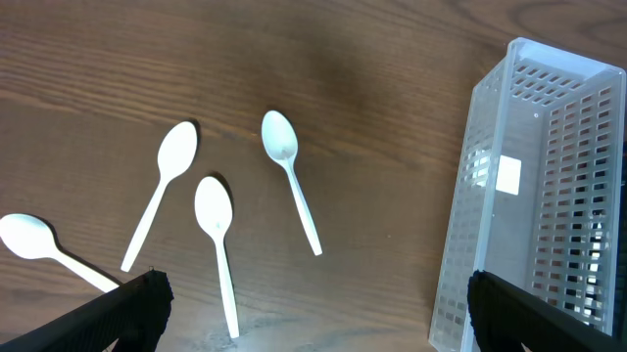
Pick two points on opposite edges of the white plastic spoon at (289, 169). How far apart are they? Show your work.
True size ~ 17.1 cm
Endpoints: (270, 110), (318, 254)
Size in pixels = sqrt((318 - 270)**2 + (254 - 110)**2) = 152 px
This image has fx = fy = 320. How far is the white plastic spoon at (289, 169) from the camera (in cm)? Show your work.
Distance from the camera = focal length * true size / size in pixels = 320 * 17.1 / 152 = 36.0 cm
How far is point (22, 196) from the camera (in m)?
0.330
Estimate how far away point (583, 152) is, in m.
0.344
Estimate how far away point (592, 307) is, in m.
0.290
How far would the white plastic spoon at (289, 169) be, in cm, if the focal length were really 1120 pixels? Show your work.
Distance from the camera = focal length * true size / size in pixels = 1120 * 17.1 / 152 = 126.0 cm
